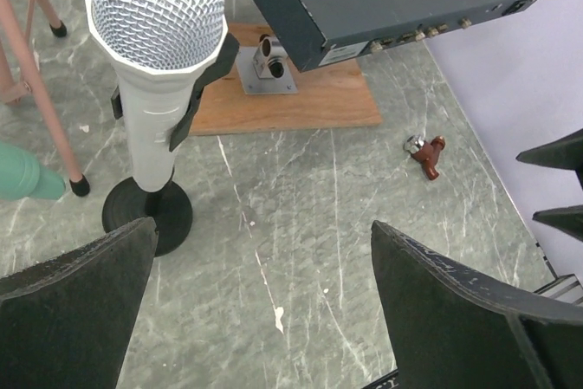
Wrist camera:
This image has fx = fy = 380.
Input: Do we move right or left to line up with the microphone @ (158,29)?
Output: left
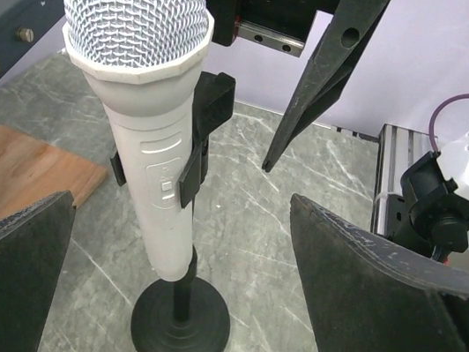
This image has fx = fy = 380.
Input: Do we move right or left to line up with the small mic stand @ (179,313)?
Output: left
